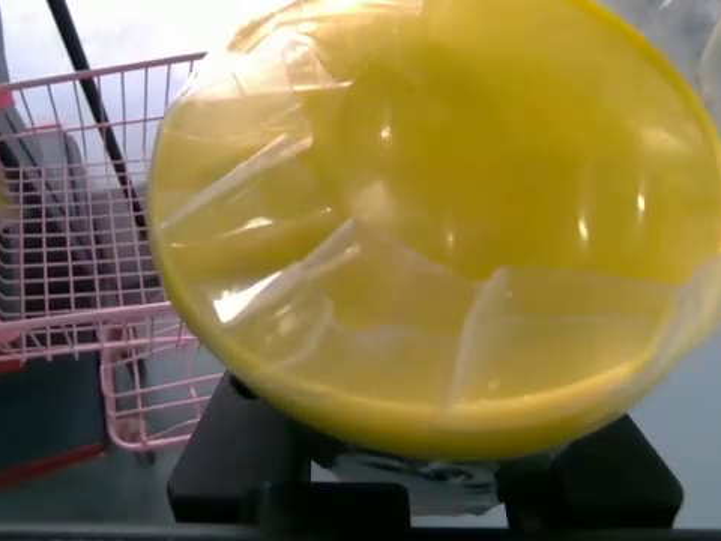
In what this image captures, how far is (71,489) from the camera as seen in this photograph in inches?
38.92

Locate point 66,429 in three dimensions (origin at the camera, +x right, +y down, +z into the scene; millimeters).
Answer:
(-551, 298, 925)

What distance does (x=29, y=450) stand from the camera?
2.955 ft

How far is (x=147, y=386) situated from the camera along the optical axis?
1.085 meters

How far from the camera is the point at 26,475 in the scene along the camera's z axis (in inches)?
35.37

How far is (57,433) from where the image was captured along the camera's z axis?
920 mm

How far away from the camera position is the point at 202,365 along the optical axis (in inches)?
44.65

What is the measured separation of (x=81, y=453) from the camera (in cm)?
91.7

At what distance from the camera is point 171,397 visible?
1.086 meters

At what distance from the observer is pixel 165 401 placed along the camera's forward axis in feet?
3.540
